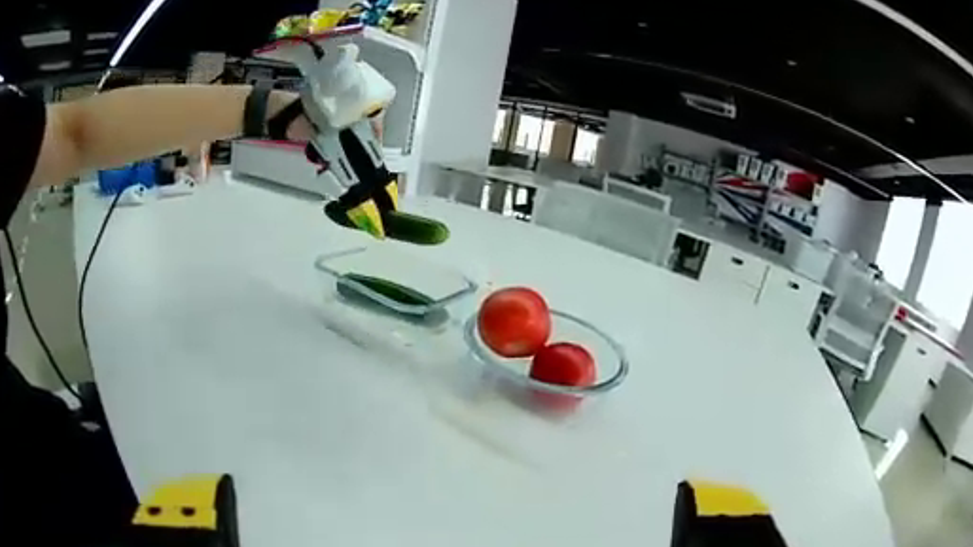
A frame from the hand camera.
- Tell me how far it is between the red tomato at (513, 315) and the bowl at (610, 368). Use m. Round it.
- Looks like 0.12 metres.
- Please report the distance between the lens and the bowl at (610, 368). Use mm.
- The camera is 390 millimetres from the bowl at (610, 368).
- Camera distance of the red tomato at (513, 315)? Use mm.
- Maybe 386 millimetres.
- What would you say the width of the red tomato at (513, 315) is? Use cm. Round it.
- Close to 7 centimetres.
